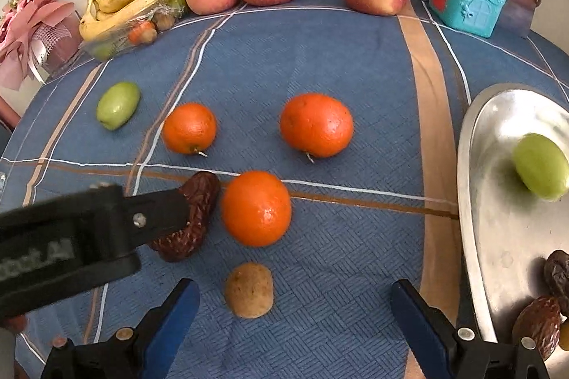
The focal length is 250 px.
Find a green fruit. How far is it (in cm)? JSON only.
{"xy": [116, 107], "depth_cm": 17.0}
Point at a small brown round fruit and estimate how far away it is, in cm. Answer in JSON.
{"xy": [249, 286], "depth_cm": 11.0}
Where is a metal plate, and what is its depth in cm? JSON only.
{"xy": [509, 229], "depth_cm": 11.5}
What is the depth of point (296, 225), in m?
0.135
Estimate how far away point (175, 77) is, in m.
0.199
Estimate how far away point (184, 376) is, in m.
0.111
